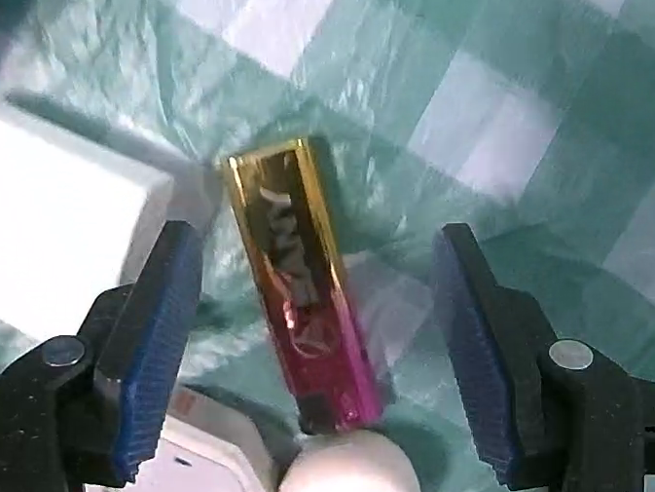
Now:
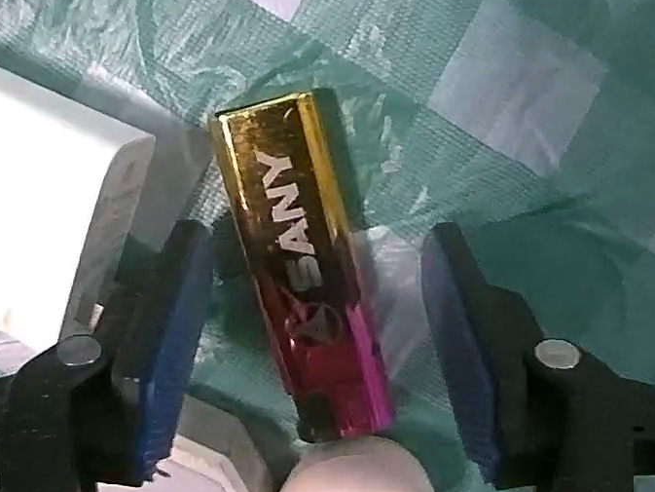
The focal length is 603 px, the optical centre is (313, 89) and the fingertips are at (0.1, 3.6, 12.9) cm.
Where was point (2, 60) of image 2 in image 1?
[39, 111]
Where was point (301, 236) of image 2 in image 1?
[299, 260]
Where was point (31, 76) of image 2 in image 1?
[65, 125]
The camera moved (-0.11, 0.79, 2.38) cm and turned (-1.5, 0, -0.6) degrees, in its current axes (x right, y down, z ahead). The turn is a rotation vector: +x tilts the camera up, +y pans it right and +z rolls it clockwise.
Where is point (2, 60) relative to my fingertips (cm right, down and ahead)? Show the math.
Match in image 1: (39, 111)
Lens distortion: too large to triangulate
Depth ≈ 13.5 cm
Right of the camera ≈ -7.7 cm
Down from the camera ≈ -0.7 cm
From the fingertips = (right, down, depth) − fingertips = (-7.7, -0.7, 13.5) − (0.1, 3.6, 12.9) = (-7.8, -4.3, 0.6) cm
Would closing now pinch that exact spot? no
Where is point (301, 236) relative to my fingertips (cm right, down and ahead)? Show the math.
Match in image 1: (299, 260)
Lens distortion: small
With the camera's turn undone = (299, 260) rotated by (1.5, 0, 0.6) degrees = (297, 243)
Shift in y = 243 − 236 = 7 px, too small to triangulate
Depth ≈ 12.1 cm
Right of the camera = (x − centre x) × depth / focal length = (301 − 313) × 12.1 / 603 = -0.2 cm
Down from the camera = (y − centre y) × depth / focal length = (236 − 89) × 12.1 / 603 = 2.9 cm
From the fingertips = (right, down, depth) − fingertips = (-0.2, 2.9, 12.1) − (0.1, 3.6, 12.9) = (-0.3, -0.7, -0.8) cm
Would closing now pinch that exact spot? yes
